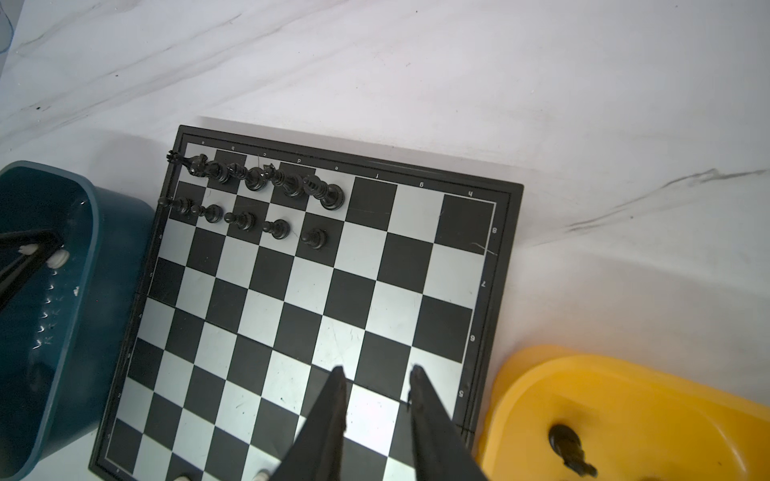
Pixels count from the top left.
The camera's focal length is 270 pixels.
1. Would a rightward motion of the gripper carry it away from the small black pawn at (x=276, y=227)? Return JSON.
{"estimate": true}
2. Does the board at (x=255, y=311) fall inside a 4 inches radius around the gripper's fingertips? Return JSON.
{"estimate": false}
3. Judging by the image, which way, down or up, should the small black pawn go to reach the board at (x=255, y=311)? Return JSON.
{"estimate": "down"}
